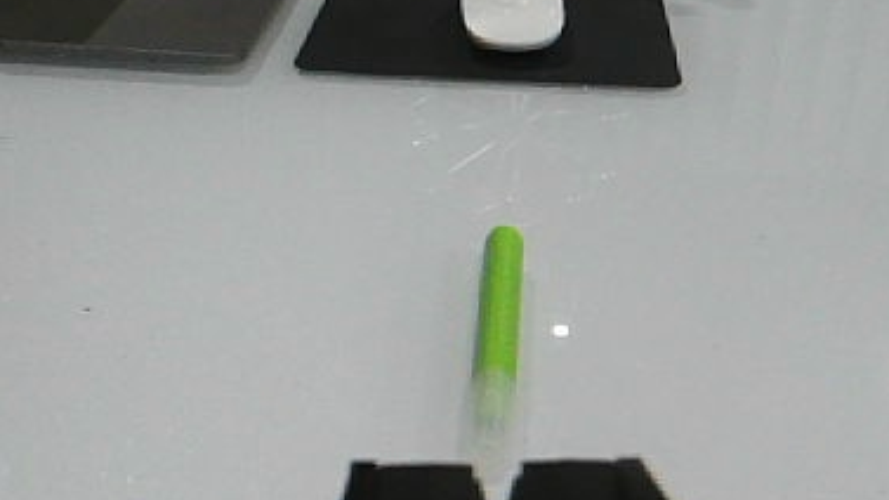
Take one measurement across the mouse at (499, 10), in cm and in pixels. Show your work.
Physical size: about 5.6 cm
Endpoints: (461, 10), (562, 10)
Size in pixels = 562 - 461 = 101 px
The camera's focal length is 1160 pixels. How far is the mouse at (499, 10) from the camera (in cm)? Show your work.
Depth = focal length * physical size / size in pixels = 1160 * 5.6 / 101 = 64.3 cm
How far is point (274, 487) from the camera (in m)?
0.351
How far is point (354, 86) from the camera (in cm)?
60.6
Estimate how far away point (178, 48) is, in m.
0.617
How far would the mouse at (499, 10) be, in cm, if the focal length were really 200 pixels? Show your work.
Depth = focal length * physical size / size in pixels = 200 * 5.6 / 101 = 11.1 cm
